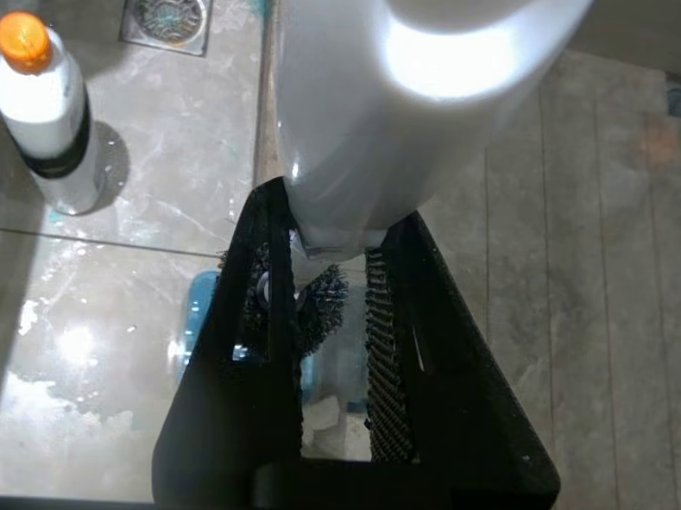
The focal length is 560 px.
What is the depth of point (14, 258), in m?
0.574
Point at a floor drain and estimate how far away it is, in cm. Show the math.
Position in the image: (167, 10)
Opposite edges: (125, 3), (209, 19)
Size in pixels = √((209 - 125)² + (19 - 3)²) = 86 px
Physical size ≈ 10.1 cm
Depth = focal length × physical size / size in pixels = 560 × 10.1 / 86 = 65.8 cm
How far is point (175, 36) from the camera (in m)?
0.670
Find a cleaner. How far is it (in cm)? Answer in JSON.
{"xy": [47, 114], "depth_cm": 38.3}
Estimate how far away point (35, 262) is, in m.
0.578
